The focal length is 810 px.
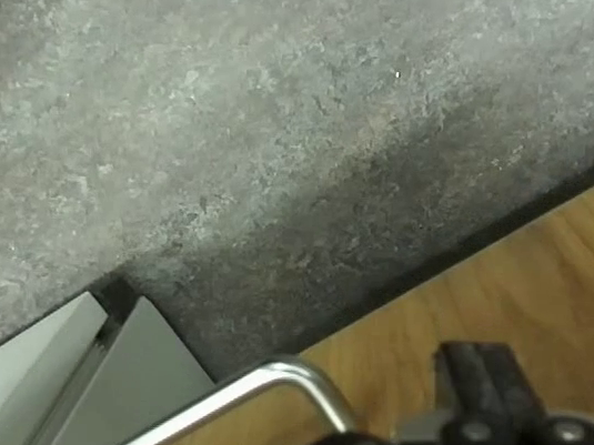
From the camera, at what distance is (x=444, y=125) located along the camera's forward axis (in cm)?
94.7

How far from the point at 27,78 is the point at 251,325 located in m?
0.395

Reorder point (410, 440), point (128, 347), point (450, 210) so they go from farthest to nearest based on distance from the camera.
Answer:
point (450, 210) > point (128, 347) > point (410, 440)

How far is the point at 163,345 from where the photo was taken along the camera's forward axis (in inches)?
38.71

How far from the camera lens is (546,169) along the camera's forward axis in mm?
955

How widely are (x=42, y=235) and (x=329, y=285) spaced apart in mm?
358

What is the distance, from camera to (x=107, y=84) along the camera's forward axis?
95.5 cm

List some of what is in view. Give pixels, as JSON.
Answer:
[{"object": "metal handle", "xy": [173, 434]}]

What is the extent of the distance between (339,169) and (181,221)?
20.2 centimetres

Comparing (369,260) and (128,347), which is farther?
(369,260)

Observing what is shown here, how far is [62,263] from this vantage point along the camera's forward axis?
102.2 cm

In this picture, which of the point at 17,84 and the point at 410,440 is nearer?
the point at 410,440

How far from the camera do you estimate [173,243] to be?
3.300ft

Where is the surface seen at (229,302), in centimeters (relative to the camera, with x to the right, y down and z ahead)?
(-8.5, 10.2, 102.6)

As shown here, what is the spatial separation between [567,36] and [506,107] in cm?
9.8

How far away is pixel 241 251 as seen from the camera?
3.299 feet

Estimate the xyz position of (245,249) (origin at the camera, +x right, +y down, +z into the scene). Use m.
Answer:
(-0.062, 0.034, 1.004)

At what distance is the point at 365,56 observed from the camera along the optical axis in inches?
36.63
